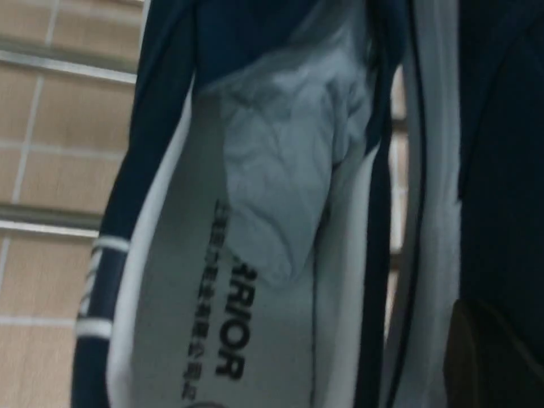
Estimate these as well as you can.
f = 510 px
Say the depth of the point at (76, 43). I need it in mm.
~306 millimeters
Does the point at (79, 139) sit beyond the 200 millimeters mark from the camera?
yes
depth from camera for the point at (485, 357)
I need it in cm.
~8.9 centimeters
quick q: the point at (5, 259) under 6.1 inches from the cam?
no
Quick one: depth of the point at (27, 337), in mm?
~243 millimeters
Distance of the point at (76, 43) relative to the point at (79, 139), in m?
~0.064 meters
